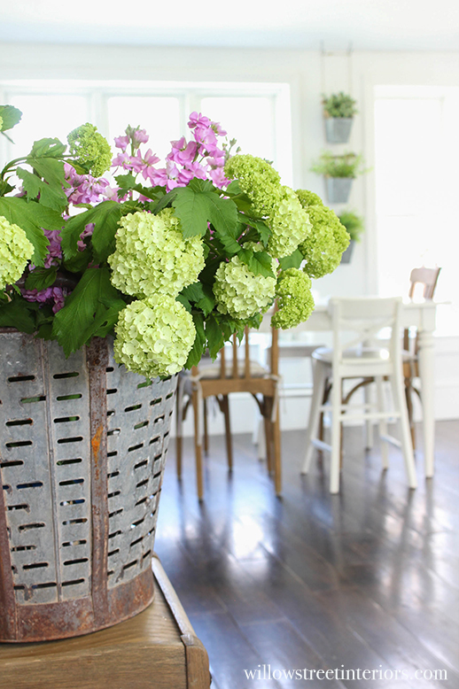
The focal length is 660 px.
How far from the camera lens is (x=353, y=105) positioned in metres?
4.49

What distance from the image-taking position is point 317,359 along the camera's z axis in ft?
10.5

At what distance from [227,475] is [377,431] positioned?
51.4 inches

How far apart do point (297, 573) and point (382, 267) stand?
10.4 feet

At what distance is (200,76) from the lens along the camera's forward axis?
4.36 meters

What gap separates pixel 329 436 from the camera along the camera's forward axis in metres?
3.88

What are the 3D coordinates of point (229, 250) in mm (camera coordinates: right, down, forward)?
(0, -95, 671)

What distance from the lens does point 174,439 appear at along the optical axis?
429cm

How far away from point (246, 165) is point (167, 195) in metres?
0.09

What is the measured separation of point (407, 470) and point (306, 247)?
2.43 meters

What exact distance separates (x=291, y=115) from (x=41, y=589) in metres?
4.13

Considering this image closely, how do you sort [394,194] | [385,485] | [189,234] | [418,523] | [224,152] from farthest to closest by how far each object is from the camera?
[394,194] > [385,485] > [418,523] > [224,152] > [189,234]

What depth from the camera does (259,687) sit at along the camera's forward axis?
1.50 metres

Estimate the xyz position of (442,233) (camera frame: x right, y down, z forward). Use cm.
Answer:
(159, -83, 496)

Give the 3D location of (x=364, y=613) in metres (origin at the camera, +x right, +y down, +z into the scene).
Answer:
(0.37, 0.74, 1.84)

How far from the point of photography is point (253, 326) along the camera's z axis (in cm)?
74

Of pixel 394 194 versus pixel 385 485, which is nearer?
pixel 385 485

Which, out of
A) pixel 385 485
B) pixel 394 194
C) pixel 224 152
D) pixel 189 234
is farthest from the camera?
pixel 394 194

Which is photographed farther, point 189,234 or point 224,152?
point 224,152

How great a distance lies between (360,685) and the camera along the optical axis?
1497 mm

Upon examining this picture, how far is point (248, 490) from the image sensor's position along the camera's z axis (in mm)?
3047

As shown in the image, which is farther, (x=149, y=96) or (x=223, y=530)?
(x=149, y=96)

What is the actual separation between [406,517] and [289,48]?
320cm
